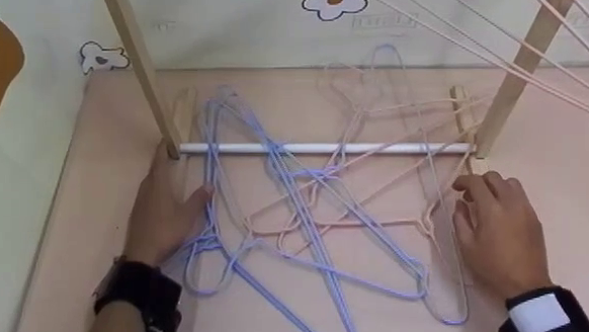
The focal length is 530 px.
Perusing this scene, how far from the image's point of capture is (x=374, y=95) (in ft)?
2.657

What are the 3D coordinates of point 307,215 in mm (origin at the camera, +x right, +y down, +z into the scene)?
(16, 63, 708)

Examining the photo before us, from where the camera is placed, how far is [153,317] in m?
0.585

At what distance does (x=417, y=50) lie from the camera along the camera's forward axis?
80.8 centimetres

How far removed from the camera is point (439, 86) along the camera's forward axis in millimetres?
820

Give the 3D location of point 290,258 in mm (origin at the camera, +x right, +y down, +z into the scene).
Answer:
(-6, 114, 692)

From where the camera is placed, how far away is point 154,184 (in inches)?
27.38

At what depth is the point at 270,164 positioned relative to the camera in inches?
29.34

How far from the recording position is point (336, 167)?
73.4 centimetres

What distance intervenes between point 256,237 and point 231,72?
27.2cm

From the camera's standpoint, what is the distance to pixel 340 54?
2.609ft

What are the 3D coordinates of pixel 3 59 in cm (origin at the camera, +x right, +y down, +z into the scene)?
(-32.5, -11.7, 56.4)

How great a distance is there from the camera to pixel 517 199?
61.4 centimetres
